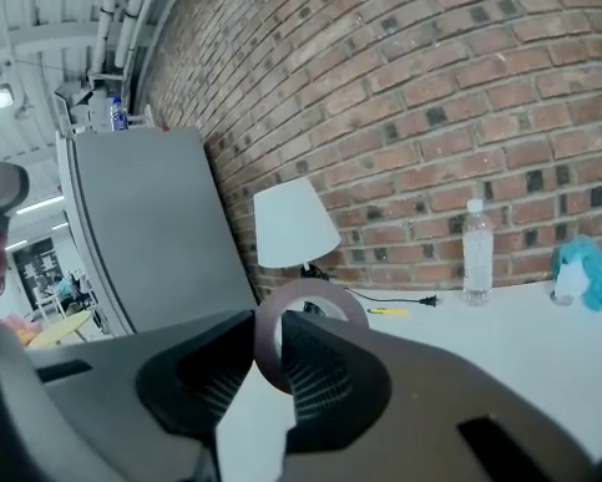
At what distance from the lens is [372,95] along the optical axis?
353mm

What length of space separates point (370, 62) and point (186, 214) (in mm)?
733

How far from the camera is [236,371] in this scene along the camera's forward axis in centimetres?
8.6

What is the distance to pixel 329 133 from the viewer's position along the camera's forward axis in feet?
1.47

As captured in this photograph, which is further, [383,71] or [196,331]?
[383,71]

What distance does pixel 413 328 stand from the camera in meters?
0.38

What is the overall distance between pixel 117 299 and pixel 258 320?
0.62m

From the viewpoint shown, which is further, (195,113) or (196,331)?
(195,113)

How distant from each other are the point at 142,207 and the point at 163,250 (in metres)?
0.17

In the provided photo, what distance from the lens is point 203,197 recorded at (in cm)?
66.7

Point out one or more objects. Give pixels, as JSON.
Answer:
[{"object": "ring", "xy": [263, 348]}]

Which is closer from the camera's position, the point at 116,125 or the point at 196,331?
the point at 196,331

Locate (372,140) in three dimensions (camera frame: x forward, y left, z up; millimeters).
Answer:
(402, -174, 232)

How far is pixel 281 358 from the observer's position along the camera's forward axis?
10.6 cm

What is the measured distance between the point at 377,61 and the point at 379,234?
420mm

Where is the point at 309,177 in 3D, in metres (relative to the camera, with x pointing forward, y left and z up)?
(0.535, -0.029, 0.186)

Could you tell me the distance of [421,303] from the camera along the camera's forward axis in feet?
1.41

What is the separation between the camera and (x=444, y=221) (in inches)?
15.22
